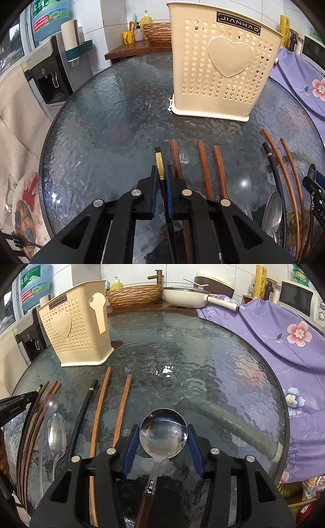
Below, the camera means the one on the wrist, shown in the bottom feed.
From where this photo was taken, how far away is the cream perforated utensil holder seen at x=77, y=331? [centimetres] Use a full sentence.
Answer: The z-distance from the camera to the cream perforated utensil holder seen at x=77, y=331 is 15.7 cm.
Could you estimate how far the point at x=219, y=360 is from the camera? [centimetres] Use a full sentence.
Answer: In this image, the depth of the point at x=219, y=360 is roughly 22.6 cm.
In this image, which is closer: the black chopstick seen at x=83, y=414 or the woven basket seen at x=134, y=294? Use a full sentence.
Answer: Between the woven basket seen at x=134, y=294 and the black chopstick seen at x=83, y=414, the nearer to the camera turns out to be the black chopstick.
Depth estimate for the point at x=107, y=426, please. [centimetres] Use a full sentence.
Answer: By my estimate, the point at x=107, y=426 is 13.3 cm from the camera.
